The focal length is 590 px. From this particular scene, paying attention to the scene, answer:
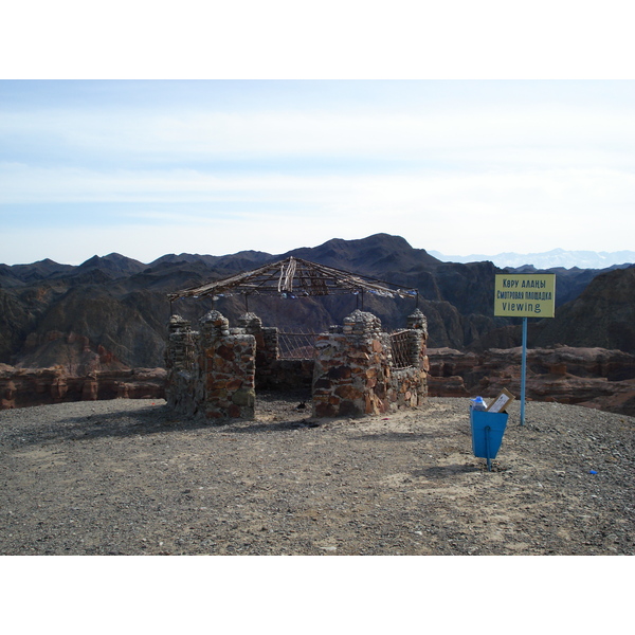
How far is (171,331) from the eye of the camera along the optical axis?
42.9 feet

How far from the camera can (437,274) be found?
55906 mm

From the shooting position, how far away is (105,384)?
24.5m

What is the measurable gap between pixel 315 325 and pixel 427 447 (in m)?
36.2

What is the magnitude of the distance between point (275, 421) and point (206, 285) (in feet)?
13.9

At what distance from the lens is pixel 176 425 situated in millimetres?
10391

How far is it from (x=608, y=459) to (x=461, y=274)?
4958 centimetres

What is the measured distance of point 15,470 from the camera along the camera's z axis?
8000 millimetres

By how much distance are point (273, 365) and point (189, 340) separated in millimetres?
3061

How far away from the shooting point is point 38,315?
1597 inches

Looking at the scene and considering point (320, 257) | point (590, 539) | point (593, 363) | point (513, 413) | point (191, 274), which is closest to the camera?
point (590, 539)

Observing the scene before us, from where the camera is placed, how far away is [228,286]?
12781 millimetres

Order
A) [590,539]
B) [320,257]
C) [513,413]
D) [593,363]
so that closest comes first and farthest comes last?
[590,539]
[513,413]
[593,363]
[320,257]

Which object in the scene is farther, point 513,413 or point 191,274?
point 191,274

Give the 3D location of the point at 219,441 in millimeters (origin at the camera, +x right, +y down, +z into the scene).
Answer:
(-1437, 1825, 8719)

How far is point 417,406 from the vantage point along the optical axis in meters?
11.9

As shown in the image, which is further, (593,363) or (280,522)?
(593,363)

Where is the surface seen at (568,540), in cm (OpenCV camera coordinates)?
(199, 176, 469)

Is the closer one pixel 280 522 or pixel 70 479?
pixel 280 522

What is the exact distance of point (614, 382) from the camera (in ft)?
66.6

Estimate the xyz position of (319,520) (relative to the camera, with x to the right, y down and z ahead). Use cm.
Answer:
(1, 178, 521)

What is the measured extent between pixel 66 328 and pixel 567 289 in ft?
162

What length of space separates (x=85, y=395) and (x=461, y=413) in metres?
18.3
